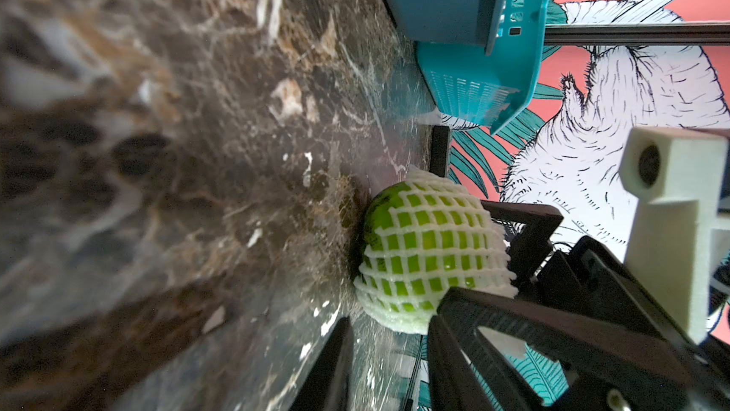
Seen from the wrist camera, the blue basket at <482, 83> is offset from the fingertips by 0.087 meters to the right.
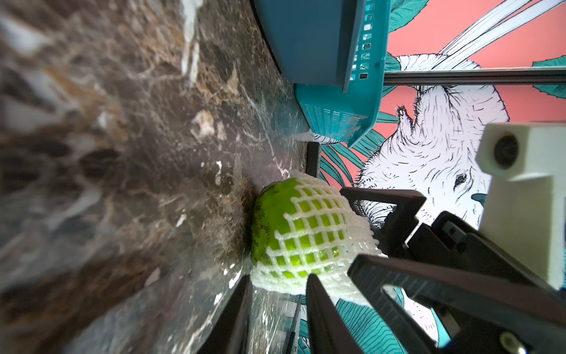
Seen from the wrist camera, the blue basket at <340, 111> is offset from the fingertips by 0.084 meters to the right.
